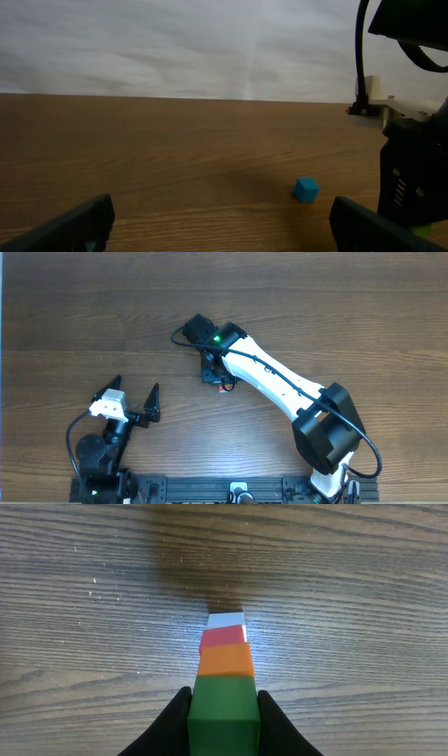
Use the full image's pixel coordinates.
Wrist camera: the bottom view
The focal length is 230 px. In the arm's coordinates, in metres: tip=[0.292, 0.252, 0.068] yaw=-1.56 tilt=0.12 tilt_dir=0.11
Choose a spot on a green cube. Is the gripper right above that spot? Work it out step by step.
Green cube: pixel (223, 713)
Where the gripper would land: (223, 702)
Offset right in the picture ~ 0.000 m
Offset up in the picture ~ 0.007 m (measured parallel to the ground, though from here the point appears below the landing spot)
Picture right, in the arm's axes = (cos(yaw), sin(yaw)) = (cos(-1.56), sin(-1.56)) = (0.011, -1.000)
Picture up, in the arm's axes = (-sin(yaw), cos(yaw)) = (1.000, 0.011)
Move = offset right * picture right + offset up * picture up = 0.000 * (0.011, -1.000) + 0.007 * (1.000, 0.011) = (0.007, 0.000) m
Target = tip + move = (0.292, 0.252) + (0.007, 0.000) = (0.299, 0.252) m
Distance to move = sqrt(0.007**2 + 0.000**2) = 0.007 m
Lined up (within 0.02 m)? 0.007 < 0.02, so yes
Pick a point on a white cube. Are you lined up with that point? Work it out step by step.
White cube: pixel (227, 619)
Where the gripper would land: (223, 702)
Offset right in the picture ~ 0.000 m
Offset up in the picture ~ 0.015 m
Picture right, in the arm's axes = (cos(yaw), sin(yaw)) = (cos(-1.56), sin(-1.56)) = (0.011, -1.000)
Picture up, in the arm's axes = (-sin(yaw), cos(yaw)) = (1.000, 0.011)
Move = offset right * picture right + offset up * picture up = 0.000 * (0.011, -1.000) + 0.015 * (1.000, 0.011) = (0.015, 0.000) m
Target = tip + move = (0.292, 0.252) + (0.015, 0.000) = (0.307, 0.252) m
Distance to move = sqrt(0.015**2 + 0.000**2) = 0.015 m
Lined up (within 0.02 m)? 0.015 < 0.02, so yes
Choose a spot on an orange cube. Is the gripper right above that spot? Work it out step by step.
Orange cube: pixel (224, 659)
Where the gripper would land: (223, 702)
Offset right in the picture ~ -0.001 m
Offset up in the picture ~ 0.011 m
Picture right, in the arm's axes = (cos(yaw), sin(yaw)) = (cos(-1.56), sin(-1.56)) = (0.011, -1.000)
Picture up, in the arm's axes = (-sin(yaw), cos(yaw)) = (1.000, 0.011)
Move = offset right * picture right + offset up * picture up = -0.001 * (0.011, -1.000) + 0.011 * (1.000, 0.011) = (0.011, 0.001) m
Target = tip + move = (0.292, 0.252) + (0.011, 0.001) = (0.303, 0.253) m
Distance to move = sqrt(0.011**2 + 0.001**2) = 0.011 m
Lined up (within 0.02 m)? 0.011 < 0.02, so yes
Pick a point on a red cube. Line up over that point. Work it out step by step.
Red cube: pixel (223, 636)
Where the gripper would land: (223, 702)
Offset right in the picture ~ -0.002 m
Offset up in the picture ~ 0.013 m
Picture right, in the arm's axes = (cos(yaw), sin(yaw)) = (cos(-1.56), sin(-1.56)) = (0.011, -1.000)
Picture up, in the arm's axes = (-sin(yaw), cos(yaw)) = (1.000, 0.011)
Move = offset right * picture right + offset up * picture up = -0.002 * (0.011, -1.000) + 0.013 * (1.000, 0.011) = (0.013, 0.002) m
Target = tip + move = (0.292, 0.252) + (0.013, 0.002) = (0.305, 0.254) m
Distance to move = sqrt(0.013**2 + 0.002**2) = 0.013 m
Already lined up (within 0.02 m)? 0.013 < 0.02, so yes
